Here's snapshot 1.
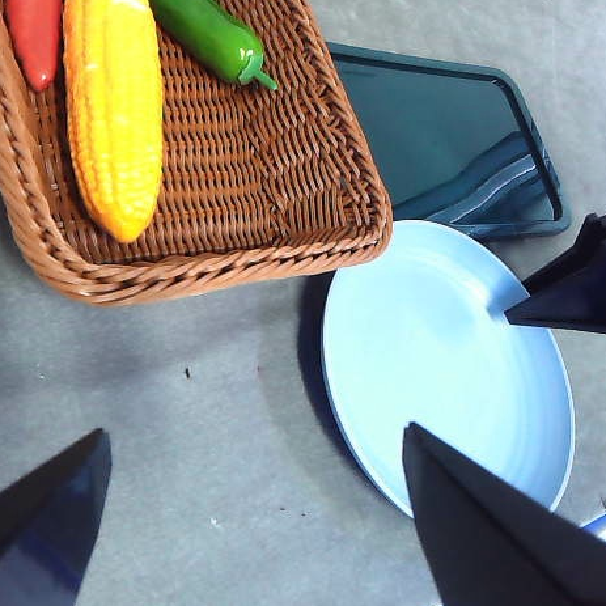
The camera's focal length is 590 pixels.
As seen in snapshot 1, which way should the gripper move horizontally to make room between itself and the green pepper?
right
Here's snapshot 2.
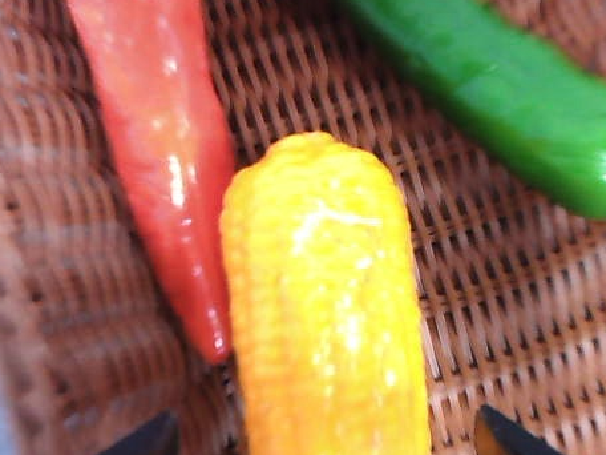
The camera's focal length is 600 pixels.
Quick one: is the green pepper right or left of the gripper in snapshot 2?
right
